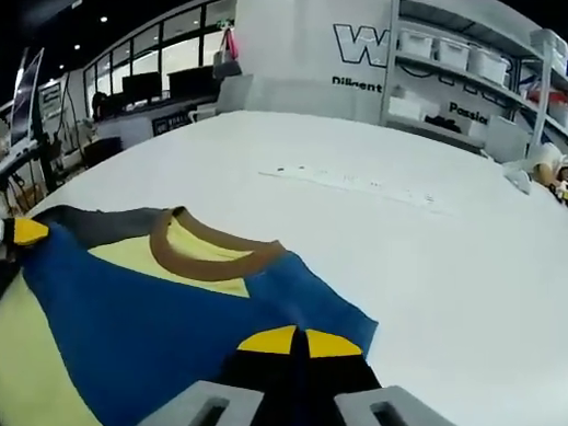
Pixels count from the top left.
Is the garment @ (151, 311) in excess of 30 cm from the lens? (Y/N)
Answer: N
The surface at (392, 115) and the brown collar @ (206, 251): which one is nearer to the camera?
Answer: The brown collar @ (206, 251)
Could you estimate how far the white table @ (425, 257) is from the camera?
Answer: ~18.9 cm
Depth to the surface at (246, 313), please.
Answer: ~13.9 cm
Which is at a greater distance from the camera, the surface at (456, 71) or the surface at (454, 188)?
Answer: The surface at (456, 71)
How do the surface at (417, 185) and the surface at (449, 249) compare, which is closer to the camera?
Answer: The surface at (449, 249)
